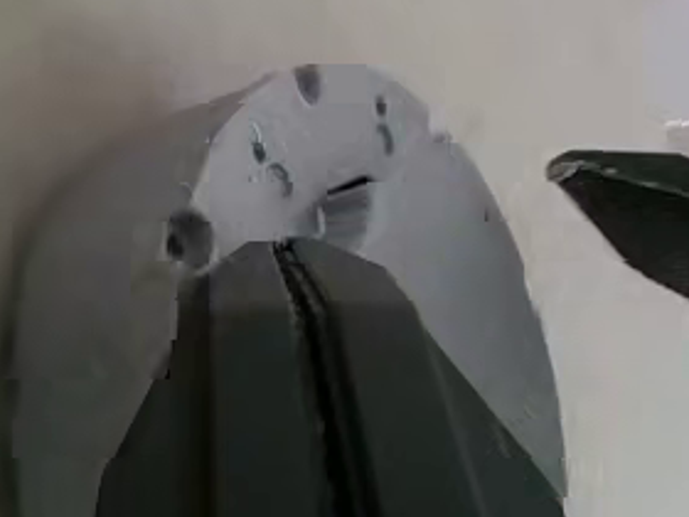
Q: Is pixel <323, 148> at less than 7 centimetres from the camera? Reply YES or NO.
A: NO
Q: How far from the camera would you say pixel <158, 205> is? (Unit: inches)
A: About 3.8 inches.
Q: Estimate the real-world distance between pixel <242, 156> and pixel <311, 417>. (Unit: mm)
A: Estimated: 52 millimetres.
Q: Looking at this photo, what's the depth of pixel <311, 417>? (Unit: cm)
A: Depth: 6.9 centimetres.
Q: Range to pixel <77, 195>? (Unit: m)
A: 0.105 metres or so.
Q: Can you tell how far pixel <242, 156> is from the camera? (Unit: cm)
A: 11.5 centimetres from the camera.
